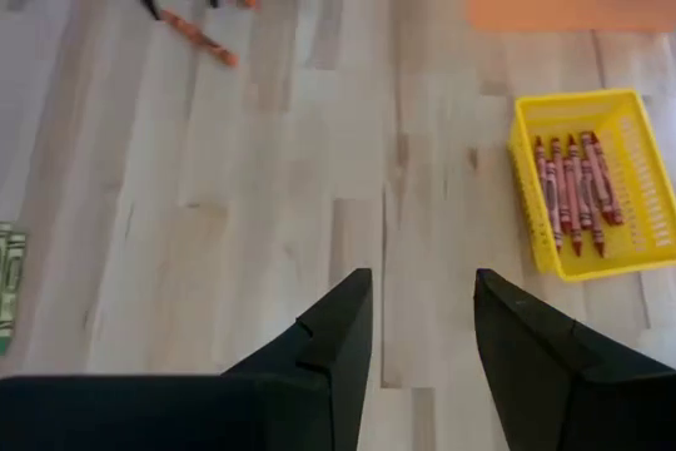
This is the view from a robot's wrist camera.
- the yellow plastic bin at [601, 188] horizontal side vs hand: right
- forward distance from the gripper tips along the tool axis to the yellow plastic bin at [601, 188] (cm): 26.0
